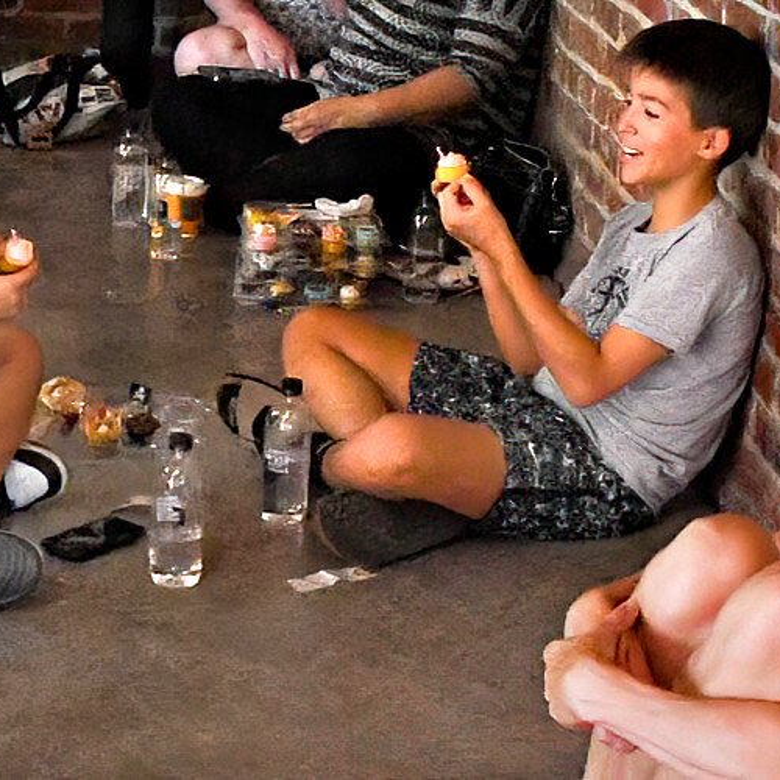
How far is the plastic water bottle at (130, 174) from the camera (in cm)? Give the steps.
Edges: (133, 122), (127, 227)
Actual size ≈ 23.6 cm
Apparent size = √((133 − 127)² + (227 − 122)²) = 105 px
Focal length ≈ 2380 px
Depth = focal length × actual size ÷ apparent size = 2380 × 23.6 ÷ 105 = 534.9 cm
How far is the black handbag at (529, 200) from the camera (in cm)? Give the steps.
Edges: (477, 151), (553, 274)
Actual size ≈ 29.3 cm
Apparent size = √((553 − 477)² + (274 − 151)²) = 145 px
Depth = focal length × actual size ÷ apparent size = 2380 × 29.3 ÷ 145 = 480.9 cm
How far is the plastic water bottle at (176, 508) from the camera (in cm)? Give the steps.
Edges: (176, 429), (176, 588)
Actual size ≈ 22.9 cm
Apparent size = 588 − 429 = 159 px
Depth = focal length × actual size ÷ apparent size = 2380 × 22.9 ÷ 159 = 342.8 cm
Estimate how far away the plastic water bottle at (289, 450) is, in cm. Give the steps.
Edges: (288, 378), (280, 524)
Actual size ≈ 22.3 cm
Apparent size = √((288 − 280)² + (524 − 378)²) = 146 px
Depth = focal length × actual size ÷ apparent size = 2380 × 22.3 ÷ 146 = 363.5 cm
